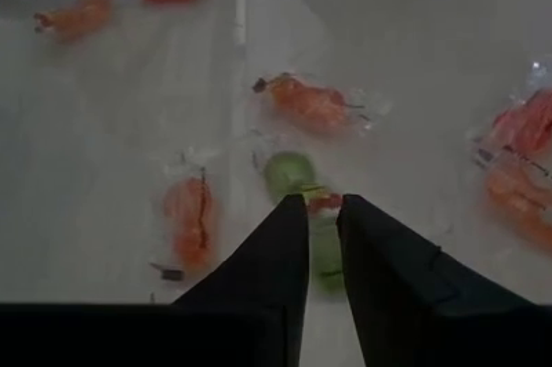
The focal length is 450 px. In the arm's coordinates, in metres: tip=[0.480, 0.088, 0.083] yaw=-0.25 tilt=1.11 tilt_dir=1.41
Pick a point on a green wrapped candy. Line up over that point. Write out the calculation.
Green wrapped candy: pixel (293, 178)
Going straight down, the gripper lands at: (353, 331)
Error right in the picture ~ -0.021 m
Error up in the picture ~ 0.072 m
Picture right, in the arm's axes = (cos(yaw), sin(yaw)) = (cos(-0.25), sin(-0.25)) = (0.969, -0.247)
Picture up, in the arm's axes = (-sin(yaw), cos(yaw)) = (0.247, 0.969)
Move = error right * picture right + error up * picture up = -0.021 * (0.969, -0.247) + 0.072 * (0.247, 0.969) = (-0.003, 0.075) m
Target = tip + move = (0.480, 0.088) + (-0.003, 0.075) = (0.477, 0.163) m
Distance to move = sqrt((-0.003)**2 + 0.075**2) = 0.075 m
Already lined up (within 0.02 m)? 0.075 >= 0.02, so no
